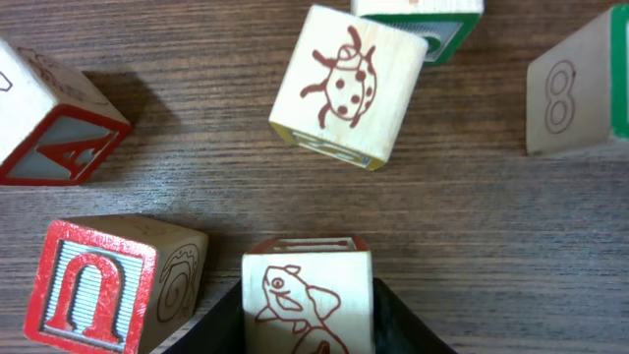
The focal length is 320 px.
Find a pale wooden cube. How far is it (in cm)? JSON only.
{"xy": [355, 67], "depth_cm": 7.6}
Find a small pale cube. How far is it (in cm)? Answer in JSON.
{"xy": [64, 128], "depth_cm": 8.8}
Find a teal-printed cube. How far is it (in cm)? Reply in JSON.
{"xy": [442, 20], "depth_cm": 7.7}
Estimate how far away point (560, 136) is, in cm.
8.4
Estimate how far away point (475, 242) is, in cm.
10.0
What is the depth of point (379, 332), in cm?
7.7
